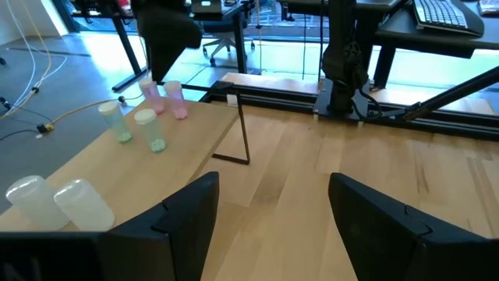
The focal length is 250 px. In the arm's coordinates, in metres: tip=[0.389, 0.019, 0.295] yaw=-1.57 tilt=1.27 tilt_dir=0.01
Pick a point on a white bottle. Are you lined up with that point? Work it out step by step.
White bottle: at (30, 193)
Going straight down, the gripper lands: below the image
Gap right in the image ≈ -0.235 m
Gap up in the image ≈ 0.091 m
Image right, in the arm's axes = (cos(yaw), sin(yaw)) = (cos(-1.57), sin(-1.57)) = (0.001, -1.000)
Image up, in the arm's axes = (-sin(yaw), cos(yaw)) = (1.000, 0.001)
Move = gap right × image right + gap up × image up = -0.235 × (0.001, -1.000) + 0.091 × (1.000, 0.001) = (0.091, 0.235) m
Goal = tip + move = (0.389, 0.019) + (0.091, 0.235) = (0.480, 0.254) m
Distance to move = √(0.091² + 0.235²) = 0.252 m
Lined up (within 0.02 m)? 0.252 ≥ 0.02, so no
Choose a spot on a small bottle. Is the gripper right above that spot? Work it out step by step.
Small bottle: at (110, 110)
Going straight down, the gripper lands: below the image
Gap right in the image ≈ -0.215 m
Gap up in the image ≈ 0.235 m
Image right, in the arm's axes = (cos(yaw), sin(yaw)) = (cos(-1.57), sin(-1.57)) = (0.001, -1.000)
Image up, in the arm's axes = (-sin(yaw), cos(yaw)) = (1.000, 0.001)
Move = gap right × image right + gap up × image up = -0.215 × (0.001, -1.000) + 0.235 × (1.000, 0.001) = (0.235, 0.215) m
Goal = tip + move = (0.389, 0.019) + (0.235, 0.215) = (0.624, 0.234) m
Distance to move = √(0.235² + 0.215²) = 0.319 m
Lined up (within 0.02 m)? 0.319 ≥ 0.02, so no
